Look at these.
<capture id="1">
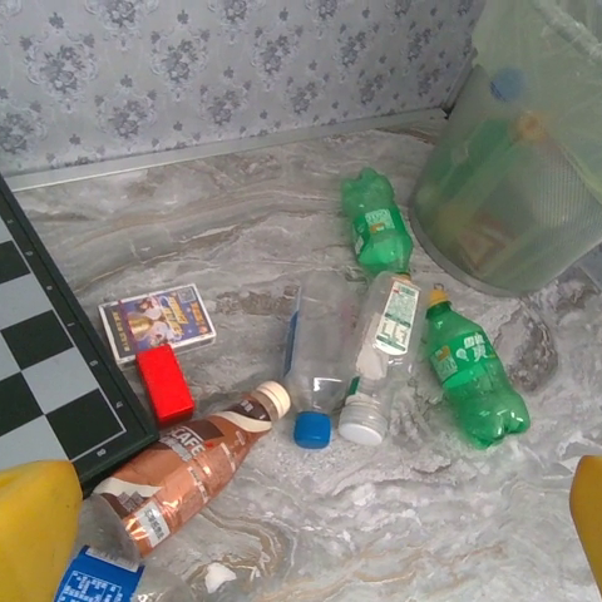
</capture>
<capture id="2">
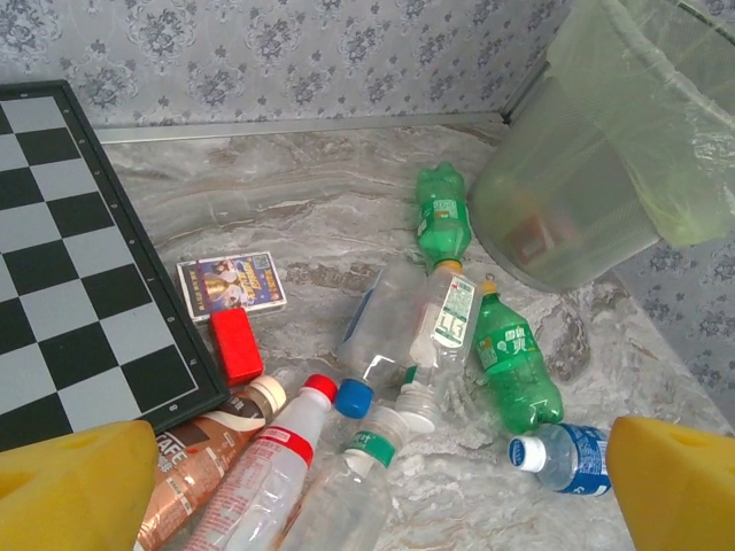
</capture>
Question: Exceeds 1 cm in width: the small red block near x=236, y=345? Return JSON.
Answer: {"answer": true}

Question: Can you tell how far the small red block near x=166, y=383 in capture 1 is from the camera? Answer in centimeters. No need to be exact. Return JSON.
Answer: {"answer_cm": 40}

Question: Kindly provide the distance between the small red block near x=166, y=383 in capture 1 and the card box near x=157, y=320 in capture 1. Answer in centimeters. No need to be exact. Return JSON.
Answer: {"answer_cm": 7}

